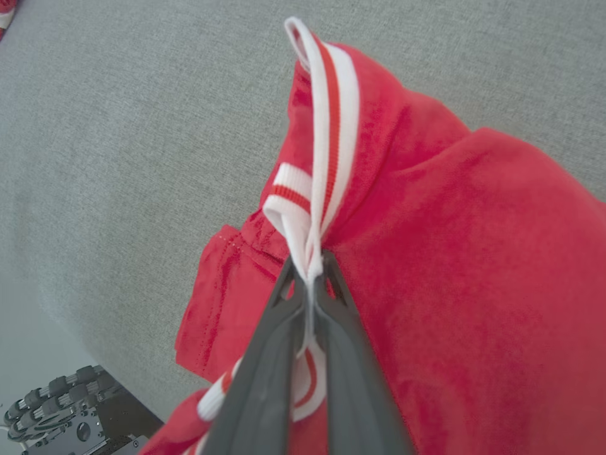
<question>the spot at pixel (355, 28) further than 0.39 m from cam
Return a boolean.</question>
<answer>False</answer>
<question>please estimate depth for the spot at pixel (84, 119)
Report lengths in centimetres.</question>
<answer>24.3 cm.</answer>
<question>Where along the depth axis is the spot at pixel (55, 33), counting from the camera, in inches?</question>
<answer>11.2 in.</answer>
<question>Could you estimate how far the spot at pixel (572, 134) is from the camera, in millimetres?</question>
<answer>132 mm.</answer>
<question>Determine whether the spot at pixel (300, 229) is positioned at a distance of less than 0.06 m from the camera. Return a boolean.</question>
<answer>False</answer>
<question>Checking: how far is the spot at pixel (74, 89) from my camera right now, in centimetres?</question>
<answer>25.4 cm.</answer>
